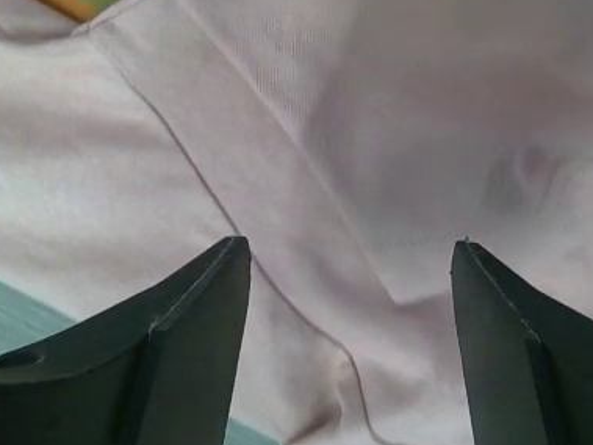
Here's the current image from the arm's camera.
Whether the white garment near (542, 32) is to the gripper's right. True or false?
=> True.
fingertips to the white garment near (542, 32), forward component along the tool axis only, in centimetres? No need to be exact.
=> 4 cm or so.
